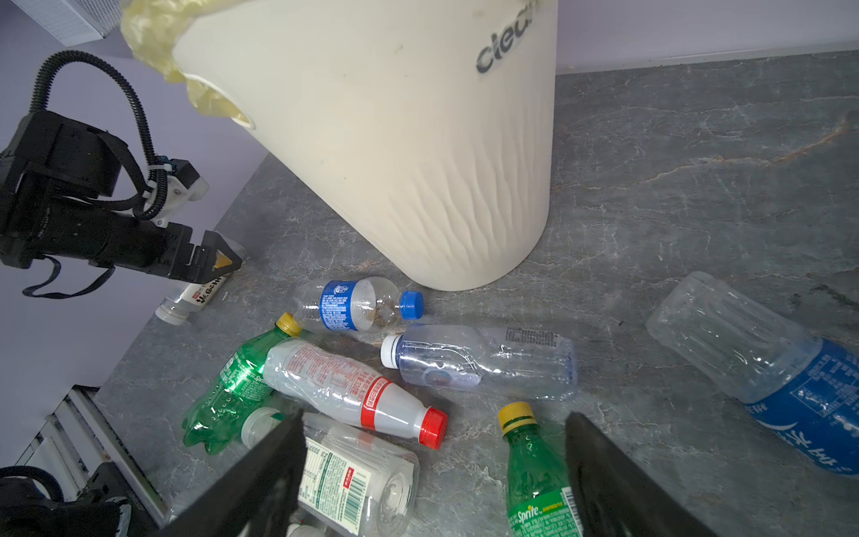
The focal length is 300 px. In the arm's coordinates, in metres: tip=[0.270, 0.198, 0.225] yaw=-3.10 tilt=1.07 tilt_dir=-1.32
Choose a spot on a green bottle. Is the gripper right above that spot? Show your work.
Green bottle: pixel (535, 464)
Spot straight below the gripper: (514, 449)
Offset right in the image ≈ 0.016 m
Offset up in the image ≈ -0.010 m
Image right, in the arm's axes = (cos(yaw), sin(yaw)) = (cos(-3.10), sin(-3.10)) = (-0.999, -0.042)
Image up, in the arm's axes = (-sin(yaw), cos(yaw)) = (0.042, -0.999)
Move = offset right × image right + offset up × image up = 0.016 × (-0.999, -0.042) + (-0.010) × (0.042, -0.999) = (-0.016, 0.009) m
Goal = tip + move = (0.270, 0.198) + (-0.016, 0.009) = (0.254, 0.207) m
Distance to move = √((-0.016)² + 0.009²) = 0.018 m
Lined up (within 0.02 m)? 0.018 < 0.02, so yes
